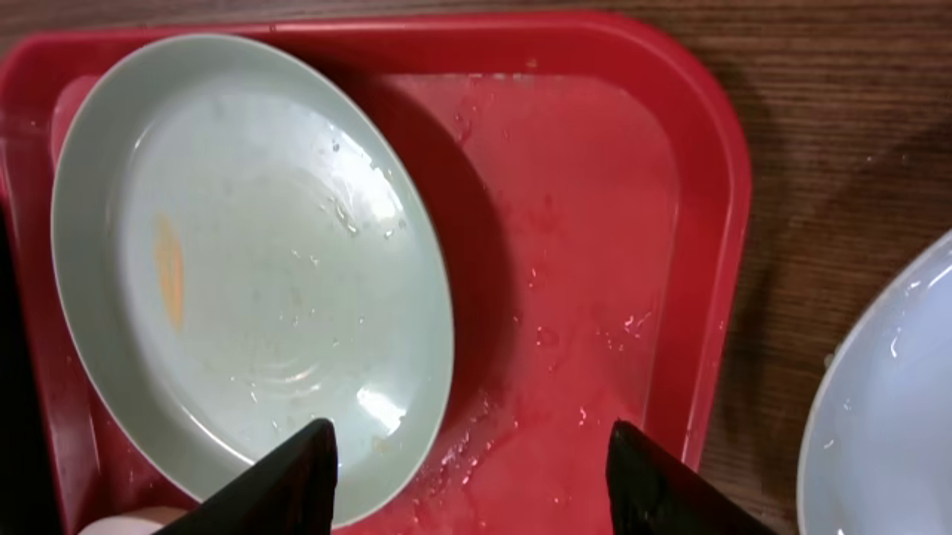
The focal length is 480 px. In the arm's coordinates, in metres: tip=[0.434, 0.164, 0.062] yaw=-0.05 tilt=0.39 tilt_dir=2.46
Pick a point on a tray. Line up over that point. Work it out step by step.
Tray: pixel (597, 254)
Going straight down, the gripper lands at: (537, 333)
Error right in the picture ~ 0.017 m
Error up in the picture ~ 0.028 m
Picture right, in the arm's axes = (cos(yaw), sin(yaw)) = (cos(-0.05), sin(-0.05)) = (0.999, -0.050)
Picture up, in the arm's axes = (-sin(yaw), cos(yaw)) = (0.050, 0.999)
Move = error right * picture right + error up * picture up = 0.017 * (0.999, -0.050) + 0.028 * (0.050, 0.999) = (0.018, 0.027) m
Goal = tip + move = (0.434, 0.164) + (0.018, 0.027) = (0.452, 0.191) m
Distance to move = sqrt(0.018**2 + 0.027**2) = 0.032 m
Lined up before moving (within 0.02 m)? 0.032 >= 0.02, so no
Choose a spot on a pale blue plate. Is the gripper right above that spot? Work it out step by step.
Pale blue plate: pixel (893, 401)
Going straight down, the gripper lands at: (537, 333)
Error right in the picture ~ 0.093 m
Error up in the picture ~ -0.005 m
Picture right, in the arm's axes = (cos(yaw), sin(yaw)) = (cos(-0.05), sin(-0.05)) = (0.999, -0.050)
Picture up, in the arm's axes = (-sin(yaw), cos(yaw)) = (0.050, 0.999)
Move = error right * picture right + error up * picture up = 0.093 * (0.999, -0.050) + (-0.005) * (0.050, 0.999) = (0.093, -0.010) m
Goal = tip + move = (0.434, 0.164) + (0.093, -0.010) = (0.527, 0.154) m
Distance to move = sqrt(0.093**2 + (-0.010)**2) = 0.094 m
Lined up (within 0.02 m)? 0.094 >= 0.02, so no
